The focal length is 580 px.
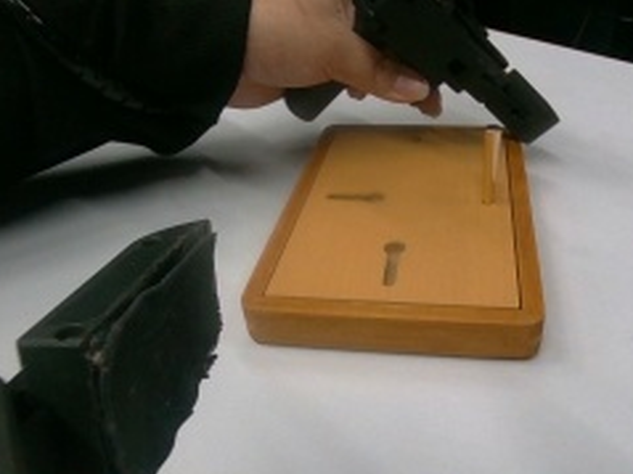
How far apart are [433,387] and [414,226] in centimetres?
8.3

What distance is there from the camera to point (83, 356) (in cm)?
6.5

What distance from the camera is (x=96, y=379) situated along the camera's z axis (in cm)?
6.6

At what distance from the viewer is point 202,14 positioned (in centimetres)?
29.4

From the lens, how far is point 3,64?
0.286 m

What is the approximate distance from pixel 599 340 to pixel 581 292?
3.0 cm

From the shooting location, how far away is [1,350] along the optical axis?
26.7cm

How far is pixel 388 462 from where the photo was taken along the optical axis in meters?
0.195

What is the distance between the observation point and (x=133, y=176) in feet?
1.274

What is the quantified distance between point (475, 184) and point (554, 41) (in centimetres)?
149.0

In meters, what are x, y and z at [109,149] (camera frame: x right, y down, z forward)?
(-0.143, -0.062, 0.424)

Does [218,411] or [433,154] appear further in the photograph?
[433,154]

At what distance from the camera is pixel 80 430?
0.225 feet

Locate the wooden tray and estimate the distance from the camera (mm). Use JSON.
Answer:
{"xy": [395, 313], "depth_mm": 224}

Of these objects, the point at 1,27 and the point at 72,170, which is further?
the point at 72,170

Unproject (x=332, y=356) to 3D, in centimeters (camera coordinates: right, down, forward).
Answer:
(0.7, 4.9, 23.8)

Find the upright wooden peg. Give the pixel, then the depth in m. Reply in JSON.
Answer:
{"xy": [493, 162], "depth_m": 0.290}

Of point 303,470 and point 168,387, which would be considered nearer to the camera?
point 168,387

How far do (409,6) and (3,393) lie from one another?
24.7 cm
